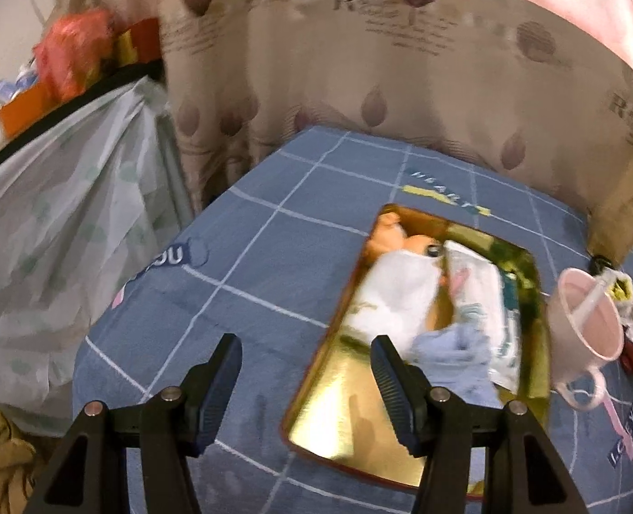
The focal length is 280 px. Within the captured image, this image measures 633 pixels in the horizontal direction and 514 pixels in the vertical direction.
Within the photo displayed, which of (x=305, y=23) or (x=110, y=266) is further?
(x=110, y=266)

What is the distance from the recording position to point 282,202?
1.130 feet

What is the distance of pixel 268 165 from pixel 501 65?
1.422 feet

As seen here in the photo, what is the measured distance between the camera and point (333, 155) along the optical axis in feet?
1.442

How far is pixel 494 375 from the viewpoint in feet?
0.572

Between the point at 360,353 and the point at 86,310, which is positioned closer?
the point at 360,353

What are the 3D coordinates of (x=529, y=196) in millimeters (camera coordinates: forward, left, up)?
(396, -395, 114)

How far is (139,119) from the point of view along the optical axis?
500 mm

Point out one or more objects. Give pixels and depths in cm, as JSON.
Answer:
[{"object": "orange plush toy", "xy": [390, 235], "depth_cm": 24.3}, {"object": "white cloth", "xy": [394, 294], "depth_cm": 20.5}, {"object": "light blue sock", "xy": [456, 360], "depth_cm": 15.0}, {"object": "gold tray", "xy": [356, 423], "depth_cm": 17.1}, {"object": "tissue pack", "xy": [481, 296], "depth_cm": 19.9}]

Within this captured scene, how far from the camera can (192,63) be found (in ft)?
1.312

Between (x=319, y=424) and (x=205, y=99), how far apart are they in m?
0.596

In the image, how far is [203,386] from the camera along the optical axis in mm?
77

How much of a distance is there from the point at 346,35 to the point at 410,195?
1.052 feet

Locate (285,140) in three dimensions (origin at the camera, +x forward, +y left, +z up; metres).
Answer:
(0.589, 0.069, 0.264)

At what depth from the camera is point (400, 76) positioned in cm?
40.0

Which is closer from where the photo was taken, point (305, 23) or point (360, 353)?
point (360, 353)

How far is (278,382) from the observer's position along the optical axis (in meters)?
0.195

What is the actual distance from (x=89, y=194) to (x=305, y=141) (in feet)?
1.582
